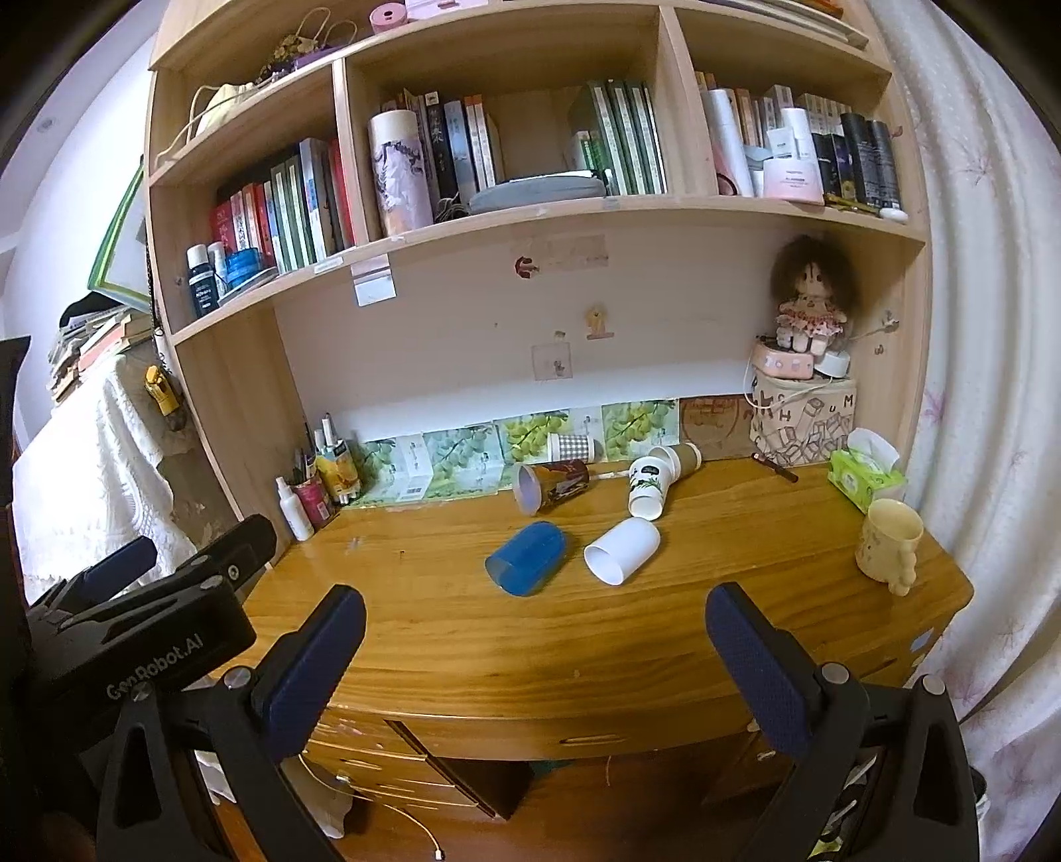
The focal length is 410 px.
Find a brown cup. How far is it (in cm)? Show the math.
Pixel: (551, 486)
Edge pixels: (513, 491), (588, 485)
Span in the image = √((588 − 513)² + (491 − 485)²) = 75 px
Physical span ≈ 12.8 cm
Distance from the camera = focal length × physical span ÷ span in the image = 410 × 12.8 ÷ 75 = 70.0 cm
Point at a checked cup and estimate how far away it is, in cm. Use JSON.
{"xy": [572, 446], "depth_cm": 82.7}
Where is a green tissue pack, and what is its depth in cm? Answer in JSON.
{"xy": [863, 475], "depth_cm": 50.1}
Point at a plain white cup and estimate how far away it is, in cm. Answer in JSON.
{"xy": [622, 549], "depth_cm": 49.9}
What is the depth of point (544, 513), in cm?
68.0
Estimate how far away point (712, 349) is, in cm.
71.6
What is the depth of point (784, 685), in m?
0.065
